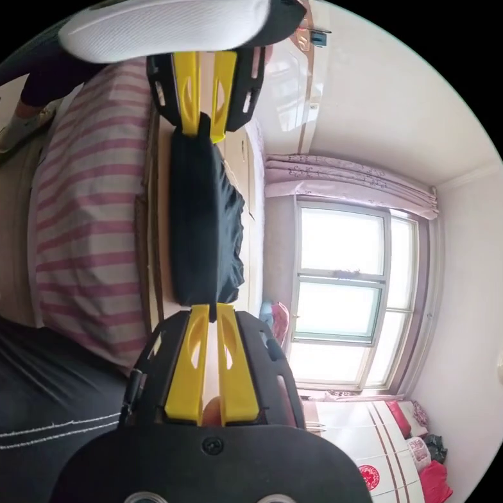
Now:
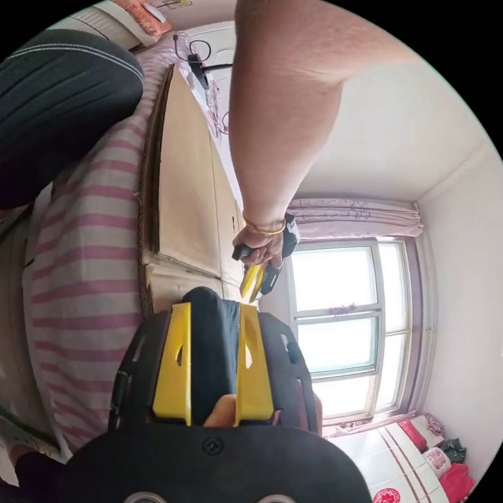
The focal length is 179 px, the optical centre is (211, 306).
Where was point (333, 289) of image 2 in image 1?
[340, 252]
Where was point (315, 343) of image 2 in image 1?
[316, 304]
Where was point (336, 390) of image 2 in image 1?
[330, 355]
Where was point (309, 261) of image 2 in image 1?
[319, 220]
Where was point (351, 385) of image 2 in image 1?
[345, 353]
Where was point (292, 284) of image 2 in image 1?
[299, 239]
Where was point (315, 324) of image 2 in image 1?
[318, 284]
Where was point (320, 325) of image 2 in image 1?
[322, 286]
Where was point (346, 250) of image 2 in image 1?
[357, 216]
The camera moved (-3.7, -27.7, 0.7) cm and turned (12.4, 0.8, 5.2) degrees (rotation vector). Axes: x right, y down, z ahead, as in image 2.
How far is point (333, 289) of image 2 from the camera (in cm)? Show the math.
Same point in image 1: (340, 252)
Lens distortion: too large to triangulate
Depth ≈ 296.7 cm
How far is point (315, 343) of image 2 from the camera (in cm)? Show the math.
Same point in image 1: (316, 304)
Lens distortion: too large to triangulate
Depth ≈ 313.0 cm
